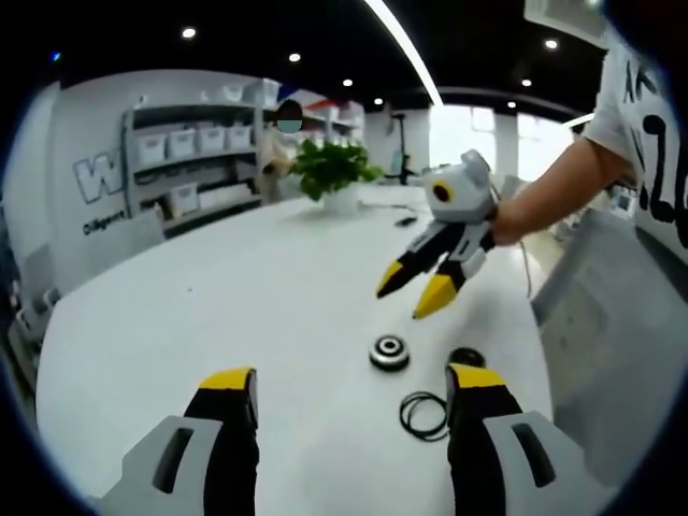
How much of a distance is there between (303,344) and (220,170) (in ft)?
9.22

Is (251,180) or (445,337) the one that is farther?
(251,180)

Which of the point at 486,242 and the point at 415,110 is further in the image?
the point at 415,110

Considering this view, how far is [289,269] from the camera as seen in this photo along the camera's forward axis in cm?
45.0

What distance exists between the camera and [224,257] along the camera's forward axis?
53.4cm

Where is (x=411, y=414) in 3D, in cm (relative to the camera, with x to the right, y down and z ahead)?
(5.5, 13.3, 16.6)

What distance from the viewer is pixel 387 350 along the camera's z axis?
8.60 inches

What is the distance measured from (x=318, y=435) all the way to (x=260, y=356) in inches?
4.80

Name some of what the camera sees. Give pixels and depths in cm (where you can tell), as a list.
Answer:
- rings (424, 414)
- wheel (390, 352): 21.7 cm

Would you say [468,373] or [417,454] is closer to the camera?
[468,373]

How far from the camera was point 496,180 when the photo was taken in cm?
400.5

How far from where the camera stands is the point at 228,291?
37.5 cm

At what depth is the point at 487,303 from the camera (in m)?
0.30

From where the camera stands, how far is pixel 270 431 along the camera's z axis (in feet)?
0.50

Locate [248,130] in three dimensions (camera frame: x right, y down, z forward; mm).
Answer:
(-1065, -1416, 1961)

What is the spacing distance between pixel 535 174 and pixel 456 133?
2022mm

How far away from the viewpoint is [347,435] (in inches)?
5.96

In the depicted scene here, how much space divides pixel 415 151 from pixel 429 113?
1.02 metres
